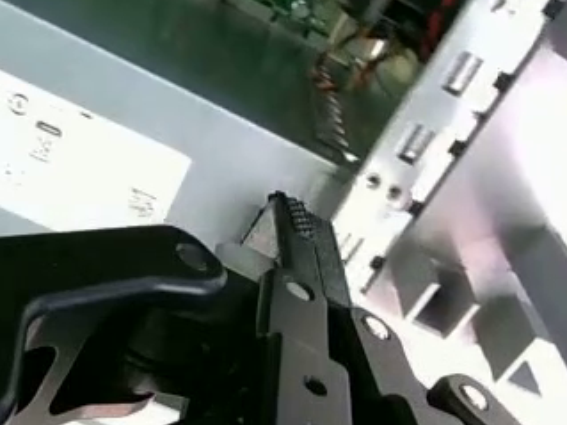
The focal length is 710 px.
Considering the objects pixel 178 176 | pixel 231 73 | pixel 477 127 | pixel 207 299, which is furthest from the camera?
pixel 477 127

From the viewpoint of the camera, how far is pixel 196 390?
113 mm

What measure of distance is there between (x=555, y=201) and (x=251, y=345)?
32.3 centimetres

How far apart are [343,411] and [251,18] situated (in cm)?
27.4

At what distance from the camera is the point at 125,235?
0.11 meters

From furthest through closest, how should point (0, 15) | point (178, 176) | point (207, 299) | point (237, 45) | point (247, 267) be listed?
point (237, 45) > point (178, 176) > point (0, 15) > point (247, 267) > point (207, 299)

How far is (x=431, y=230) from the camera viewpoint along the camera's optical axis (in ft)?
1.31

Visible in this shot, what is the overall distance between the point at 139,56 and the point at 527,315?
28.1cm

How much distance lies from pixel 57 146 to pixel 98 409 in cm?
12.6

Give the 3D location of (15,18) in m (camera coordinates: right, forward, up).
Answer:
(-0.075, 0.198, 0.054)

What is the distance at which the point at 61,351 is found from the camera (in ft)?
0.32

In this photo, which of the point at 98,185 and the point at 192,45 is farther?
the point at 192,45

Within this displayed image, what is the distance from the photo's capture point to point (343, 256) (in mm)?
217

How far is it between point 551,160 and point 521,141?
0.068ft

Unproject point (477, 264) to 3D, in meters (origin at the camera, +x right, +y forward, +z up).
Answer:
(0.110, 0.408, -0.030)

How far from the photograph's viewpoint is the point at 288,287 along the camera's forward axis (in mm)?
123

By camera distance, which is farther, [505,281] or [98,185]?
[505,281]

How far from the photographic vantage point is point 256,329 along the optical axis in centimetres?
10.8

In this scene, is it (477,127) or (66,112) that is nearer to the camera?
(66,112)

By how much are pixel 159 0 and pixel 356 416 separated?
21.7 cm

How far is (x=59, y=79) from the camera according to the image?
20.6 centimetres

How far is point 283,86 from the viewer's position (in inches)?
10.36

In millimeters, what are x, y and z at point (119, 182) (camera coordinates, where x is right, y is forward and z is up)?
(-51, 220, 9)
